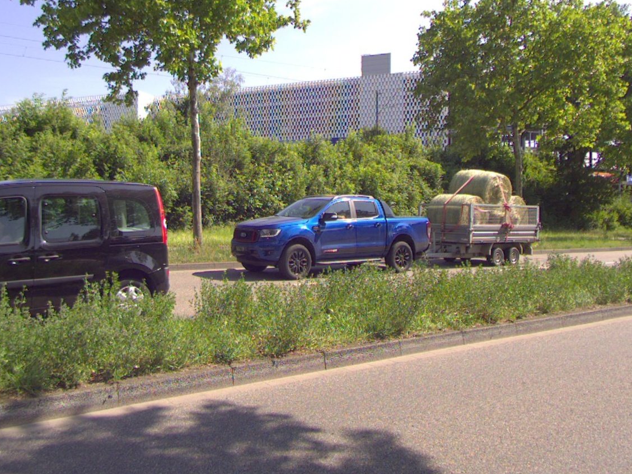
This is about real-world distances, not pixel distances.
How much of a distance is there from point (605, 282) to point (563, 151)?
146ft

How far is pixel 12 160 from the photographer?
23189mm

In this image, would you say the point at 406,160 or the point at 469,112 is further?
the point at 406,160

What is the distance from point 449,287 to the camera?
24.4 feet

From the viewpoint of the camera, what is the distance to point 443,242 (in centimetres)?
1730

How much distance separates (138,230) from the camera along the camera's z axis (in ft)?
26.9

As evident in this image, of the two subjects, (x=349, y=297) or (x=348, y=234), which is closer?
(x=349, y=297)

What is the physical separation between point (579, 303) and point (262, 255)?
6776mm

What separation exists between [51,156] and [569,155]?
4174cm

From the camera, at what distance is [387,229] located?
13.7 meters

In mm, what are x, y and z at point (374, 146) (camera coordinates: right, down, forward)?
(4193, -6526, 41787)

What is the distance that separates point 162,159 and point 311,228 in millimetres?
19142

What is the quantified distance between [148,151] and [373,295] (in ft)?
77.9

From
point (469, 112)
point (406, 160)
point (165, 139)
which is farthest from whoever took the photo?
point (406, 160)

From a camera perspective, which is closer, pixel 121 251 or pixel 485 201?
pixel 121 251

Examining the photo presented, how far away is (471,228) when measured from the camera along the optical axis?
53.7ft

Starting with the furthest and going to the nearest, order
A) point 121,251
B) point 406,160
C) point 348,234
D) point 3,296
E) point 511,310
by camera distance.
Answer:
1. point 406,160
2. point 348,234
3. point 511,310
4. point 121,251
5. point 3,296

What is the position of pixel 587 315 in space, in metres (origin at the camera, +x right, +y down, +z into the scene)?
(3.68, 1.02, 8.28)

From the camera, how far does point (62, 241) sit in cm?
630

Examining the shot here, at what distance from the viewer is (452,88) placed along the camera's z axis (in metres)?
25.9

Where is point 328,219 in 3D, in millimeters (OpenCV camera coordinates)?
(245, -402, 12639)

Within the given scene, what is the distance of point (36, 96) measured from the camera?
2764 centimetres

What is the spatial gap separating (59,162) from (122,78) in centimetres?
874
